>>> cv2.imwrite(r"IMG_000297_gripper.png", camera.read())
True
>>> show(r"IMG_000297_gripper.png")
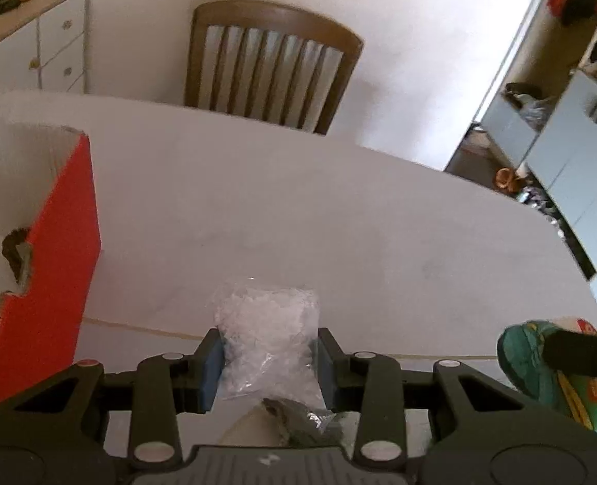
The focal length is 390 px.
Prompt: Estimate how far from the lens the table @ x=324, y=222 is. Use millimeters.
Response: The depth is 374 mm.

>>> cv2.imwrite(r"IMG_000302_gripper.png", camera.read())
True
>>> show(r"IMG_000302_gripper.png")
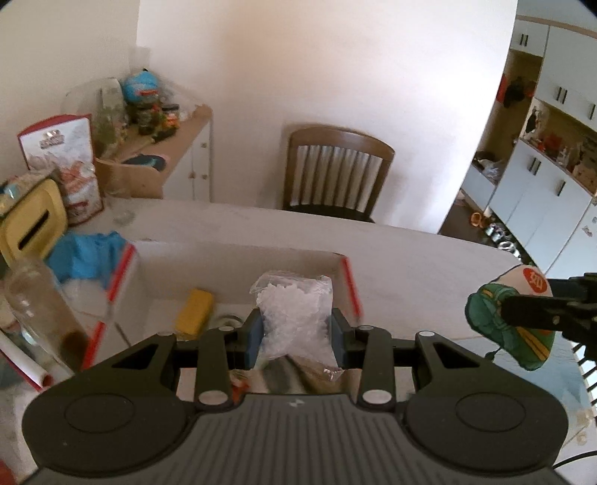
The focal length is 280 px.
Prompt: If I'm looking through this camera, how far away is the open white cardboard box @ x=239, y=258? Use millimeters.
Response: Roughly 343 mm from the viewpoint.

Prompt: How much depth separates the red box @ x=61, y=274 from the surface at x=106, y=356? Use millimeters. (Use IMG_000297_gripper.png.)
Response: 39 mm more distance.

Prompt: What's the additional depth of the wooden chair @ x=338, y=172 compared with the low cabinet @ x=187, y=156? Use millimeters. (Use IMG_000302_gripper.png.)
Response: The wooden chair @ x=338, y=172 sits 408 mm further back.

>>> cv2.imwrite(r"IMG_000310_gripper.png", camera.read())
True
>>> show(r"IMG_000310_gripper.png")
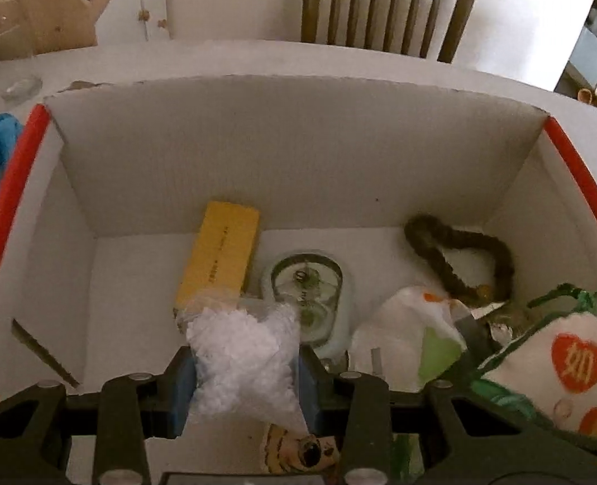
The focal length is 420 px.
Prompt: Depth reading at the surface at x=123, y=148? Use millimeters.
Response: The surface at x=123, y=148 sits about 194 mm away.

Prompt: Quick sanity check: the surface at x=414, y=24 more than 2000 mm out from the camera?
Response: no

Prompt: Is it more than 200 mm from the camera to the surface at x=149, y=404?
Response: no

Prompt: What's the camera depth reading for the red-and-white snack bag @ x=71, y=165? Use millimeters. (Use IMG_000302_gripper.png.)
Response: Roughly 382 mm.

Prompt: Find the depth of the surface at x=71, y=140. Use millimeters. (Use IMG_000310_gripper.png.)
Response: Approximately 181 mm.

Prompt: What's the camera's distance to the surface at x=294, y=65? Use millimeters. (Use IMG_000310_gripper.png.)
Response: Roughly 386 mm.

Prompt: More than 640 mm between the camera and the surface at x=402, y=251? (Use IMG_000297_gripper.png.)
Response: no

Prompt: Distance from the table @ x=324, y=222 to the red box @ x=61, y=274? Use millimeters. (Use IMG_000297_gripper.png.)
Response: roughly 248 mm

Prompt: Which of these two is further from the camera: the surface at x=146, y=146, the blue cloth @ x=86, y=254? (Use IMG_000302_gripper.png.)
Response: the surface at x=146, y=146

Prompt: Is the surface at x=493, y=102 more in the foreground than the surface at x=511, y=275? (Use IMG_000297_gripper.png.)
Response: no

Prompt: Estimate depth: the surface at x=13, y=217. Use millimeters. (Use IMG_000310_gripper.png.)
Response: It's about 129 mm away.

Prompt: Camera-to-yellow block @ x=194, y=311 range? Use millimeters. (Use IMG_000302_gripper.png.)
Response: The yellow block @ x=194, y=311 sits about 336 mm away.

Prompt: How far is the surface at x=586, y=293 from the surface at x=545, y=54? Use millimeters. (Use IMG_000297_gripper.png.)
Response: Best guess: 2782 mm.

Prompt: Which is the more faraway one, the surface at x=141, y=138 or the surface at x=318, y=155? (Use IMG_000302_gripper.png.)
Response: The surface at x=318, y=155, I'd say.

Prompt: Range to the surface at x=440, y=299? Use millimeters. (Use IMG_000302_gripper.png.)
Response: Looks like 468 mm.

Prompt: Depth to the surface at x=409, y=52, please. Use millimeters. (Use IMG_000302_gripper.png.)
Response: Estimated at 857 mm.

